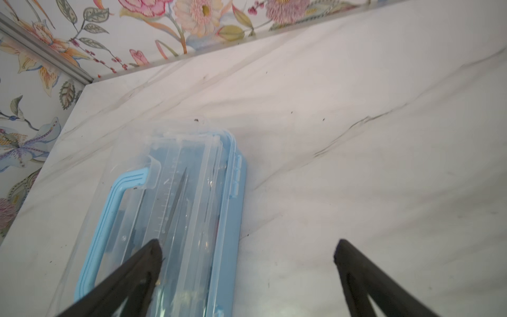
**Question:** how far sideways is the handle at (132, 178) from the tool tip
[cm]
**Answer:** left: 12.2 cm

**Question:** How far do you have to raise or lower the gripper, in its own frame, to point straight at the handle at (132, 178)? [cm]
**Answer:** down: 2.7 cm

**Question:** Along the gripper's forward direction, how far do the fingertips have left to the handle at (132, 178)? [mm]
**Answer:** 100 mm

